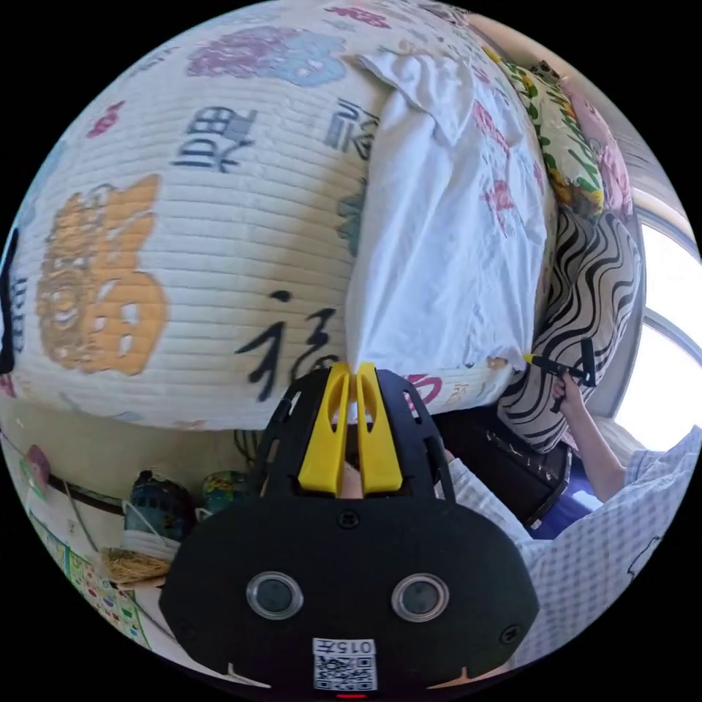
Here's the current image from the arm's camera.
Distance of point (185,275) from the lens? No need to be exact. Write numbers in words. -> five inches
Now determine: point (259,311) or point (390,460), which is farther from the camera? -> point (259,311)
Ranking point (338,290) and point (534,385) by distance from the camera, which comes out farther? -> point (534,385)
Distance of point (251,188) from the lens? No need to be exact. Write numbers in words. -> four inches
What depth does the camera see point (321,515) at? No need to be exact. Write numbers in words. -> two inches
